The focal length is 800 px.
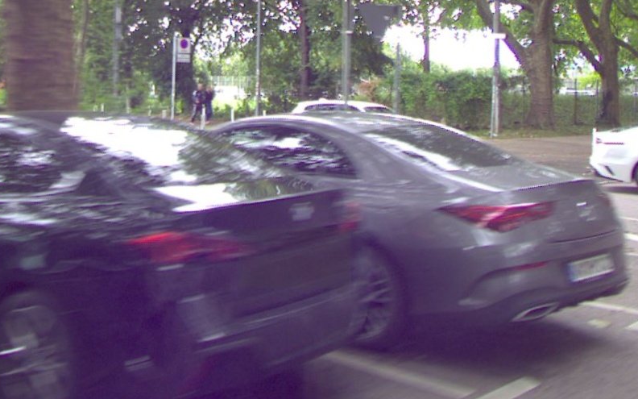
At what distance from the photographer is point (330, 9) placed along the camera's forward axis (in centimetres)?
3677

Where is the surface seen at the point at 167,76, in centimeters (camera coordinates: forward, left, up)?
(3803, 729, 566)

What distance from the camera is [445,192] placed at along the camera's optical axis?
4.92m

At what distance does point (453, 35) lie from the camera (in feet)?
140

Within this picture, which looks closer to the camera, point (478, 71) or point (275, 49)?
point (478, 71)

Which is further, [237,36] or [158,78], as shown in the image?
[158,78]

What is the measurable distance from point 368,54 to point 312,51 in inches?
117

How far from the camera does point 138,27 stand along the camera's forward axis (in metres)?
31.2

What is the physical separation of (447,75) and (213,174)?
90.9ft

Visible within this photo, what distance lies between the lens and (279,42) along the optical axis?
37.8 meters

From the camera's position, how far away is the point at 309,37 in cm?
3728

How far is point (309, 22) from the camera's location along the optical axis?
1540 inches

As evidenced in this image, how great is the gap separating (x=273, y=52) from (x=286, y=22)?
15.7 feet

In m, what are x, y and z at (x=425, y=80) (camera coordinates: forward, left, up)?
(30.54, -3.87, 4.25)

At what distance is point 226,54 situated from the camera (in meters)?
37.0

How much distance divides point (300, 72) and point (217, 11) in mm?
5789

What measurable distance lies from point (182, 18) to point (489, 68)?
578 inches

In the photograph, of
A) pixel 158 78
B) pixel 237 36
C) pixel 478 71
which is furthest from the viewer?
pixel 158 78

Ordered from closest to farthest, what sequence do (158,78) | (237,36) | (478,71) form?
1. (478,71)
2. (237,36)
3. (158,78)

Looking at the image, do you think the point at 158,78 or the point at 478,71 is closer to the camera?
the point at 478,71

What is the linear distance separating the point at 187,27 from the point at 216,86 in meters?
3.79

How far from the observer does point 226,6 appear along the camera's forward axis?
36636 millimetres

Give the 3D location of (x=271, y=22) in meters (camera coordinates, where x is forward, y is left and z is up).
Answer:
(34.67, 1.99, 7.42)
